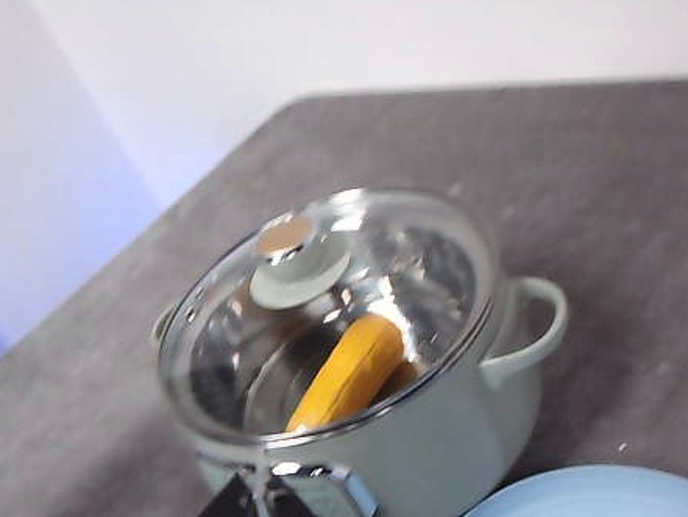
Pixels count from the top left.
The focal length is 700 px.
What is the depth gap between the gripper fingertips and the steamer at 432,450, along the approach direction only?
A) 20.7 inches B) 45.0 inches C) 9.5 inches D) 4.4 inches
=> C)
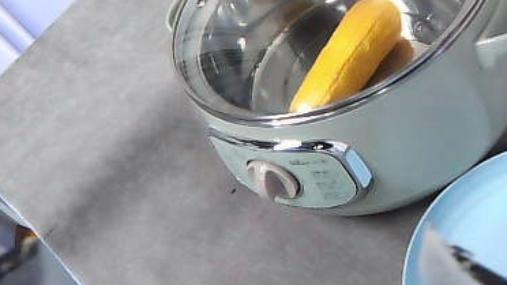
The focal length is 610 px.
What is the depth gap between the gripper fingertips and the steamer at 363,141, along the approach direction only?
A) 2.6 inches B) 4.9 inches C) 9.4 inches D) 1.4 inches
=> C)
